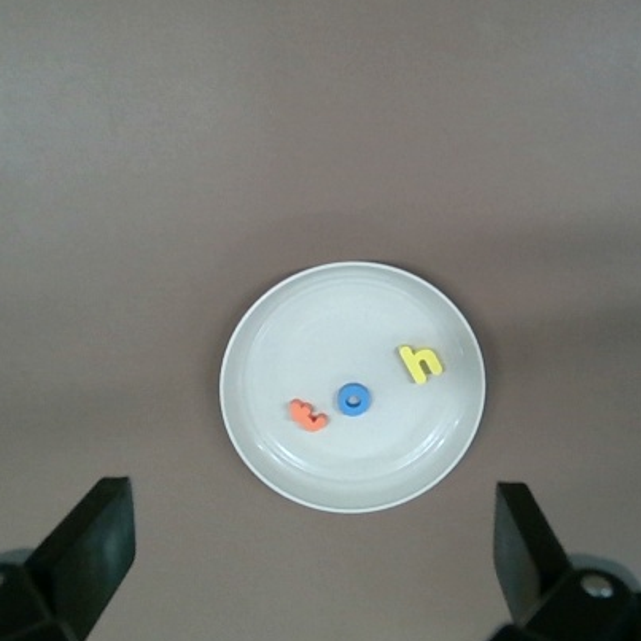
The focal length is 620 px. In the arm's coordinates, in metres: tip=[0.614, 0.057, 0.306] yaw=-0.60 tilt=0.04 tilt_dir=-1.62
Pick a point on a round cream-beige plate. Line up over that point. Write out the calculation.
Round cream-beige plate: pixel (355, 385)
Going straight down, the gripper lands at: (332, 289)
Offset right in the image ≈ 0.016 m
Offset up in the image ≈ -0.077 m
Image right, in the arm's axes = (cos(yaw), sin(yaw)) = (cos(-0.60), sin(-0.60)) = (0.825, -0.565)
Image up, in the arm's axes = (-sin(yaw), cos(yaw)) = (0.565, 0.825)
Move = offset right × image right + offset up × image up = 0.016 × (0.825, -0.565) + (-0.077) × (0.565, 0.825) = (-0.030, -0.073) m
Goal = tip + move = (0.614, 0.057) + (-0.030, -0.073) = (0.584, -0.016) m
Length of the move = √((-0.030)² + (-0.073)²) = 0.079 m
Lined up to begin with (within 0.02 m)? 0.079 ≥ 0.02, so no
